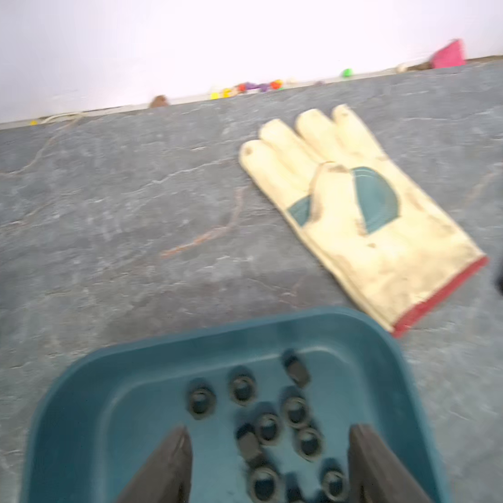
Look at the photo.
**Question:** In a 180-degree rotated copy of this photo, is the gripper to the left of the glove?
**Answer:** No

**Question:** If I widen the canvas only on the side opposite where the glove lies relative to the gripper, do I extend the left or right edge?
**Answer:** Left

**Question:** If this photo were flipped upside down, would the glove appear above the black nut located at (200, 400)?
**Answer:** No

